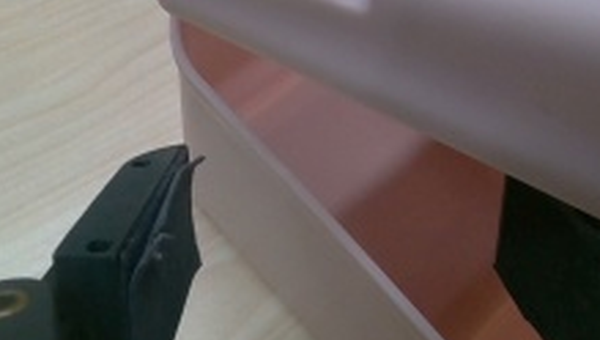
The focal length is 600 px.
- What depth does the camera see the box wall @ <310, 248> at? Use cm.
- I'd say 17.8 cm.
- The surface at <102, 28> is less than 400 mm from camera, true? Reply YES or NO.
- YES
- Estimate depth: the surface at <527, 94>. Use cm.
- Around 7.6 cm.
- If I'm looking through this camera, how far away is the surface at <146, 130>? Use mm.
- I'd estimate 275 mm.
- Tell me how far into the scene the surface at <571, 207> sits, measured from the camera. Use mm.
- The surface at <571, 207> sits about 80 mm away.
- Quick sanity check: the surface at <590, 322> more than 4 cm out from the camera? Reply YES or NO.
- YES
